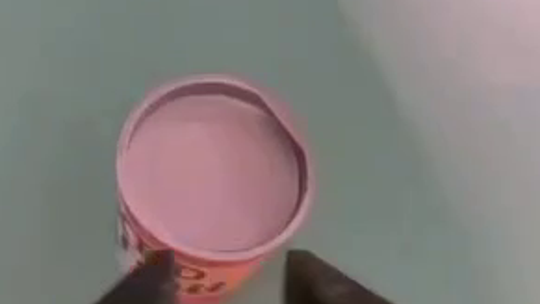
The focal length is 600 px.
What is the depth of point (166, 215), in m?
0.190
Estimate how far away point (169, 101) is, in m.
0.199
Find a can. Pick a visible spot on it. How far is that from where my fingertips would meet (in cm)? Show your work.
Where the fingertips would meet: pixel (246, 280), depth ≈ 10.9 cm
Can: pixel (212, 154), depth ≈ 19.9 cm
Ahead = object depth − fingertip depth = 19.9 − 10.9 = 9.0 cm
Right of the fingertips ≈ -0.2 cm
Down from the fingertips ≈ -2.6 cm
Distance = √(ahead² + right² + down²) = √(9.0² + (-0.2)² + (-2.6)²) = 9.4 cm
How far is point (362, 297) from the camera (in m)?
0.085
